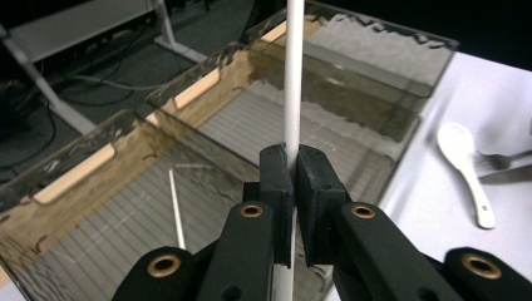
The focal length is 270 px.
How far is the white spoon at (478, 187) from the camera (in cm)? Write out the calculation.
True span ≈ 12.5 cm
Edge pixels: (447, 125), (495, 221)
Span in pixels = √((495 − 447)² + (221 − 125)²) = 107 px
Depth = focal length × true span / span in pixels = 270 × 12.5 / 107 = 31.5 cm
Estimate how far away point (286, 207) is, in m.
0.078
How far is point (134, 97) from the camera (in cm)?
144.3
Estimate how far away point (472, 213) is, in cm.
29.3
